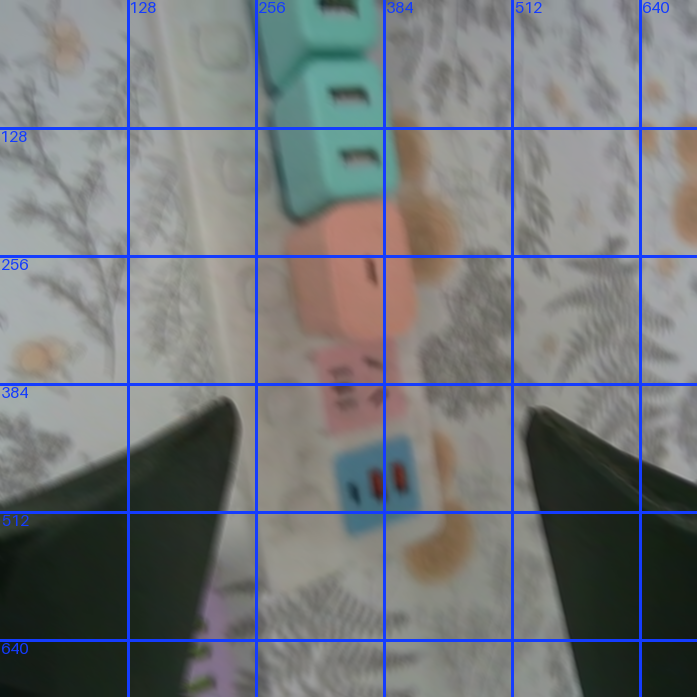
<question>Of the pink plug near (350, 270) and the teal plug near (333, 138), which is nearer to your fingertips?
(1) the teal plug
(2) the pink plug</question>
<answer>(2)</answer>
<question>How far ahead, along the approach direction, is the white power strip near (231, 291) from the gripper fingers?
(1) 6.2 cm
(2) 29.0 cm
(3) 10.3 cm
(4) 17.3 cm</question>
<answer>(1)</answer>
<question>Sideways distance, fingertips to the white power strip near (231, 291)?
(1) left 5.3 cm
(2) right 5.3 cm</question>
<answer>(1)</answer>
